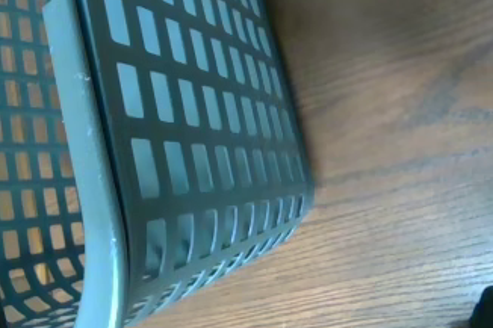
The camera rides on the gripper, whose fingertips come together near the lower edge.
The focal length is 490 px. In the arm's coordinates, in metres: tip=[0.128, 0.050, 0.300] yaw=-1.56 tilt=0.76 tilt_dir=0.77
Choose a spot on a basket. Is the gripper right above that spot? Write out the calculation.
Basket: at (56, 151)
Spot straight below the gripper: (467, 213)
Gap right in the picture ≈ -0.356 m
Gap up in the picture ≈ 0.046 m
Picture right, in the arm's axes = (cos(yaw), sin(yaw)) = (cos(-1.56), sin(-1.56)) = (0.011, -1.000)
Picture up, in the arm's axes = (-sin(yaw), cos(yaw)) = (1.000, 0.011)
Move = gap right × picture right + gap up × picture up = -0.356 × (0.011, -1.000) + 0.046 × (1.000, 0.011) = (0.042, 0.357) m
Target = tip + move = (0.128, 0.050) + (0.042, 0.357) = (0.170, 0.407) m
Distance to move = √(0.042² + 0.357²) = 0.359 m
Lined up (within 0.02 m)? 0.359 ≥ 0.02, so no
